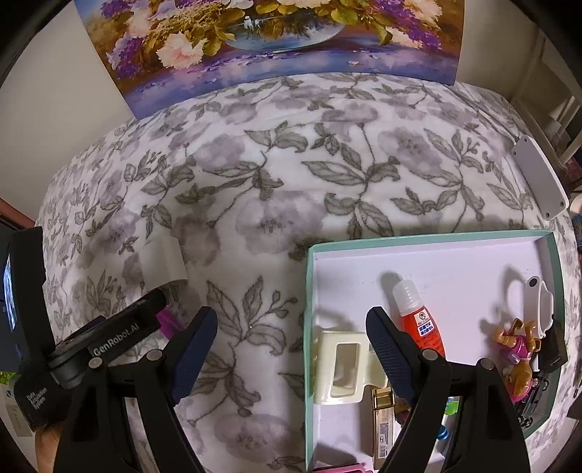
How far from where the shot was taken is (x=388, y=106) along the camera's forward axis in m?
0.214

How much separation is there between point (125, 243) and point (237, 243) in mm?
155

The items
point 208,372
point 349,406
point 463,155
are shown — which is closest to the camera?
point 349,406

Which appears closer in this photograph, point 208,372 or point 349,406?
point 349,406

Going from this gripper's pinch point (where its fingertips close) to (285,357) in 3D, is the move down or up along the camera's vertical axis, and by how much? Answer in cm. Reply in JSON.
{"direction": "down", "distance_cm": 4.6}

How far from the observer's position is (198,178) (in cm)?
21.9

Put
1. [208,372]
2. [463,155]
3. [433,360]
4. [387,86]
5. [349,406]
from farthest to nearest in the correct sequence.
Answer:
1. [387,86]
2. [463,155]
3. [208,372]
4. [349,406]
5. [433,360]

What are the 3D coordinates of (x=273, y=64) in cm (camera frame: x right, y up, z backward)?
(-2.5, 27.3, -24.6)

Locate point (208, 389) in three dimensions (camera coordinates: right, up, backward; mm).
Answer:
(-71, -121, -158)

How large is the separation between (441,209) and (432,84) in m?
0.245

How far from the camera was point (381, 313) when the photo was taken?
0.099 metres

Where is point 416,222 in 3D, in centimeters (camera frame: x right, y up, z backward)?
(11.1, 2.4, -17.2)

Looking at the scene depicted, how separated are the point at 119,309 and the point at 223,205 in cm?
17.0

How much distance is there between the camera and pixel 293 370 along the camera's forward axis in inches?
6.09

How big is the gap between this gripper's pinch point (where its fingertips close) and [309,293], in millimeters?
21

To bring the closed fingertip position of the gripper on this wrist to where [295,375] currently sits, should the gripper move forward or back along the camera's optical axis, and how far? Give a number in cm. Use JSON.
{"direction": "forward", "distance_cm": 2.4}

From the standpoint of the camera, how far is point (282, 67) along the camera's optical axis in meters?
0.251

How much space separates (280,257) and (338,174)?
0.309 ft

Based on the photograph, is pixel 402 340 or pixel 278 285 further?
pixel 278 285

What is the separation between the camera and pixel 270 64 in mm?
245

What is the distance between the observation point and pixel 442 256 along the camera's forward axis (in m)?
0.158

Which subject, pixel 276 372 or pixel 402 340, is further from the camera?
pixel 276 372

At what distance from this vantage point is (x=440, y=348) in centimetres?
12.3

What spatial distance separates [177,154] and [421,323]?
0.314 m

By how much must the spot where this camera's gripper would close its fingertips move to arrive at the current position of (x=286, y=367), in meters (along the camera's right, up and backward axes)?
(-0.004, -0.054, -0.027)

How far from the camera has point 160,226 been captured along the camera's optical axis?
21.2 centimetres

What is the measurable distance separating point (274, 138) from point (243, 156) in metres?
0.038
